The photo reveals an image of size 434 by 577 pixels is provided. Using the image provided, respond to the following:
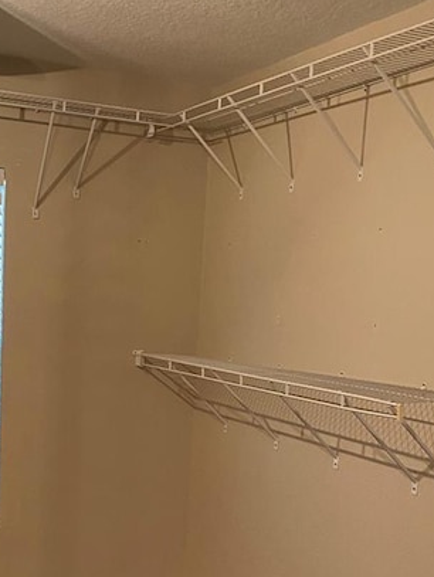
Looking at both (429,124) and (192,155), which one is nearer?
(429,124)

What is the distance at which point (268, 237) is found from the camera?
3.57 m

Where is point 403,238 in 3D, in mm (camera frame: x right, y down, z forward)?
(577, -147, 2852)

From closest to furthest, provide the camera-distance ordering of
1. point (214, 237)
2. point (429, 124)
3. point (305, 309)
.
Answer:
point (429, 124), point (305, 309), point (214, 237)

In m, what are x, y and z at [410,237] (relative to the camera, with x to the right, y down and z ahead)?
(0.59, -0.15, 2.82)

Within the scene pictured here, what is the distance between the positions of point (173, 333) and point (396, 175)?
1.43 m

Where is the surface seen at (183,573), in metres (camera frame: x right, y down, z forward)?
(-0.15, 1.32, 3.99)

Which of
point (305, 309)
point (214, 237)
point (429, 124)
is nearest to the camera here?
point (429, 124)

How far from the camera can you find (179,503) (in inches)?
157

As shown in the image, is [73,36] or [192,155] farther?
[192,155]

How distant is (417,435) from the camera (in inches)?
106

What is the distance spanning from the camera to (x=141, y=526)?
3.90 metres

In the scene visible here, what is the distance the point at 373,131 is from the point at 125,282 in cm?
133

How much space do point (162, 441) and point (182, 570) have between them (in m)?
0.63

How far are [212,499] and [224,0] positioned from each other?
2.04 m

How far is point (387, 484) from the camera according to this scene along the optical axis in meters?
2.81

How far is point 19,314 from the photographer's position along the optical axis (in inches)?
144

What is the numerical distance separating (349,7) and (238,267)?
3.89 feet

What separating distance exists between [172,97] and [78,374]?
49.8 inches

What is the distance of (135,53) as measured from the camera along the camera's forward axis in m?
3.48

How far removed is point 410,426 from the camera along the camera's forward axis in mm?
2714

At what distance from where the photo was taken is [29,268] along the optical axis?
12.1ft

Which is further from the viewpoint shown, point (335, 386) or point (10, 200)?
point (10, 200)
